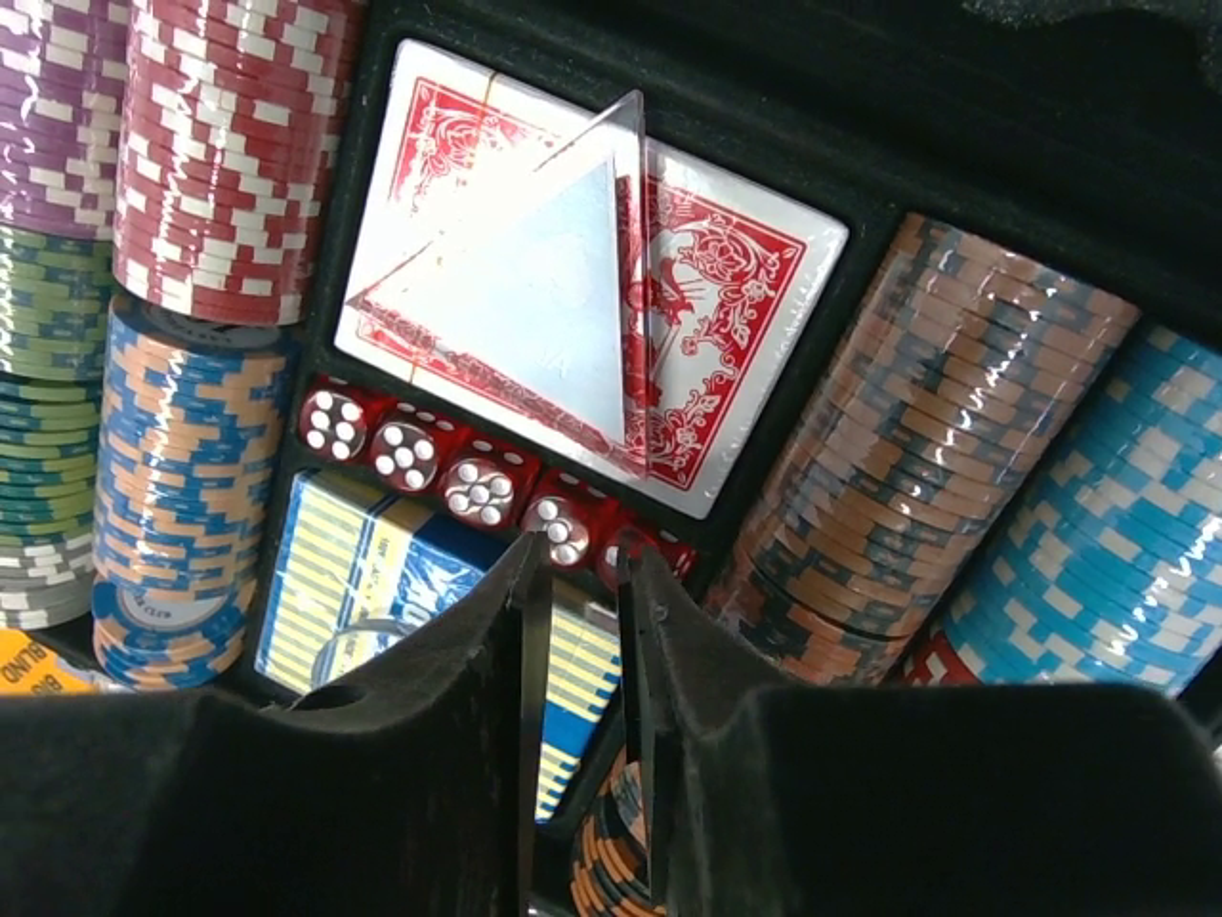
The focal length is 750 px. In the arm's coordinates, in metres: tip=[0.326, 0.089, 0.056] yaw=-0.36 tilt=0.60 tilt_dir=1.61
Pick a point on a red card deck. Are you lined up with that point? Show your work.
Red card deck: at (736, 287)
Going straight down, the gripper lands at: (608, 530)
Offset right in the picture ≈ 0.025 m
Offset up in the picture ≈ 0.052 m
Picture right, in the arm's axes = (cos(yaw), sin(yaw)) = (cos(-0.36), sin(-0.36)) = (0.936, -0.352)
Picture up, in the arm's axes = (-sin(yaw), cos(yaw)) = (0.352, 0.936)
Move = offset right * picture right + offset up * picture up = 0.025 * (0.936, -0.352) + 0.052 * (0.352, 0.936) = (0.042, 0.040) m
New position = tip + move = (0.326, 0.089) + (0.042, 0.040) = (0.368, 0.129) m
Distance to move = sqrt(0.042^2 + 0.040^2) = 0.058 m
Lined up (within 0.02 m)? 0.058 >= 0.02, so no
